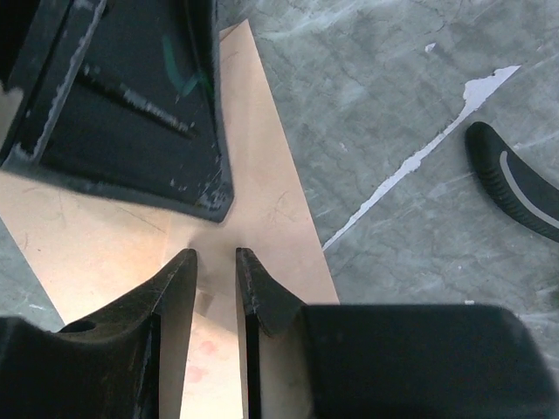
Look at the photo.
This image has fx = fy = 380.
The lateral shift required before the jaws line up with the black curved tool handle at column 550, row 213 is 13 cm to the right.
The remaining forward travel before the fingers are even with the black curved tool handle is 1 cm.
